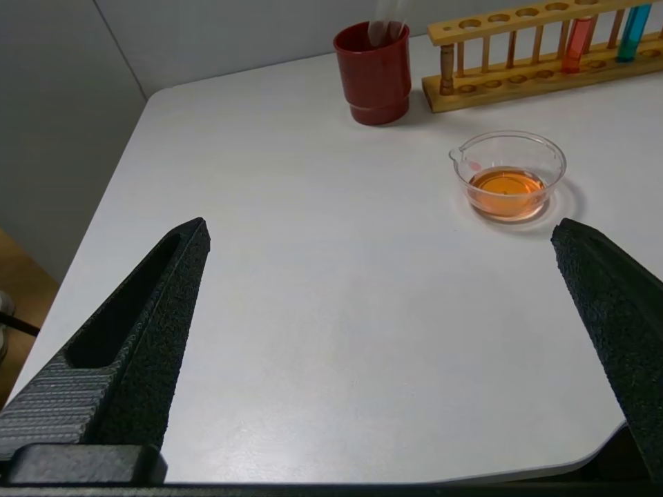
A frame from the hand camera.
Question: From the viewpoint of this shot, is the point at <263, 461> under 50 cm away?
A) Yes
B) No
Answer: A

Question: What depth would a depth sensor at the camera report for the point at <516, 315>?
A) 19 cm
B) 7 cm
C) 12 cm
D) 31 cm
Answer: D

Question: Looking at this photo, what's the depth of the point at <476, 317>?
A) 68 cm
B) 32 cm
Answer: B

Question: Distance from camera: which is greater, the point at <255, 467> or the point at <198, 56>?
A) the point at <255, 467>
B) the point at <198, 56>
Answer: B

Question: What's farther from the viewpoint: the point at <101, 189> or the point at <279, 217>?
A) the point at <279, 217>
B) the point at <101, 189>
Answer: B

Question: How far does the point at <255, 467> sit from the point at <476, 317>?
A) 5 cm
B) 35 cm
C) 9 cm
D) 18 cm
Answer: D

Question: The point at <101, 189> to the point at <198, 56>, how far?
A) 35 cm
B) 18 cm
C) 9 cm
D) 69 cm
Answer: A

